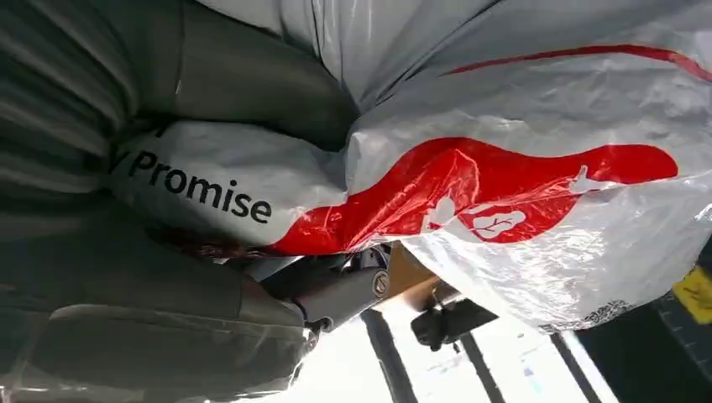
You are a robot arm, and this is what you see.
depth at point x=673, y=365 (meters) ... 0.217
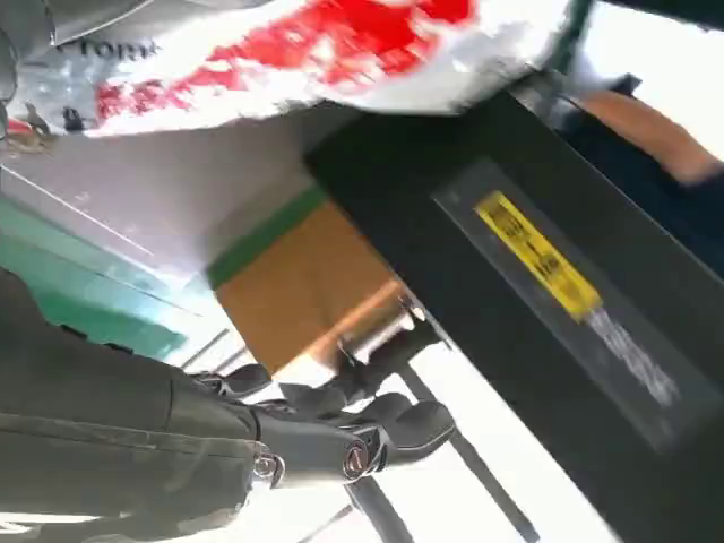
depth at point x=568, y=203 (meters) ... 0.328
